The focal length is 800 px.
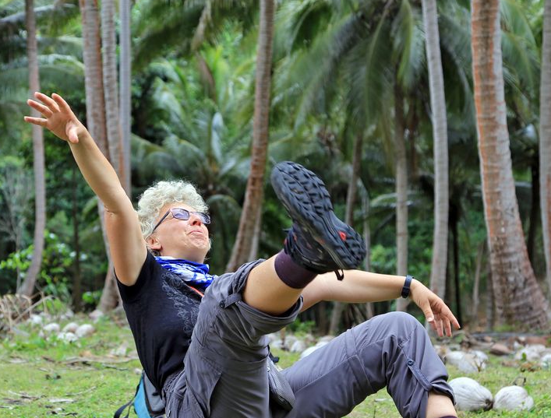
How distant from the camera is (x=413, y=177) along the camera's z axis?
23.3 metres

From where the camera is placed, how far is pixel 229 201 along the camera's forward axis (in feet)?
86.3

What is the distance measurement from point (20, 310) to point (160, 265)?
312 inches

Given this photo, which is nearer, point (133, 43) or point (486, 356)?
point (486, 356)

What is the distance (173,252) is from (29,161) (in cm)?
2401

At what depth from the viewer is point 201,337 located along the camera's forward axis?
9.36 ft

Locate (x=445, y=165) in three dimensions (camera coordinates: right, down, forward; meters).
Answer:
(2.68, -0.69, 12.49)

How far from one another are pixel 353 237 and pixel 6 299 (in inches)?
317

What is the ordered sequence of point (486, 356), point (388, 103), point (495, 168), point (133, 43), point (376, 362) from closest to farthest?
point (376, 362) → point (486, 356) → point (495, 168) → point (388, 103) → point (133, 43)

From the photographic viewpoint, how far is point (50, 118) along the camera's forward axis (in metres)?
2.91

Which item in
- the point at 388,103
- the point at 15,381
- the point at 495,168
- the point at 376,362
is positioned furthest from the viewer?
the point at 388,103

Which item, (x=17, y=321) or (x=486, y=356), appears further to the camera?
(x=17, y=321)

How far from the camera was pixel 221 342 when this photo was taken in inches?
109

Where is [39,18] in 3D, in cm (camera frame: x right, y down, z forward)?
(-629, -509, 2166)

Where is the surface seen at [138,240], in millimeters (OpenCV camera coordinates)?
(-541, 127, 3164)

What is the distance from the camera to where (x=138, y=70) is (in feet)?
74.2

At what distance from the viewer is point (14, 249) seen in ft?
104

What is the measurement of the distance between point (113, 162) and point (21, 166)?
19387mm

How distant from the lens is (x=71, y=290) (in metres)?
30.8

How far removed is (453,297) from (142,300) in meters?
29.8

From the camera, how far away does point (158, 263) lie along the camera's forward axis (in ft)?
11.1

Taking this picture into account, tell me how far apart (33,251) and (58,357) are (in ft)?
34.9

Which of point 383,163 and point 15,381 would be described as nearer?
point 15,381
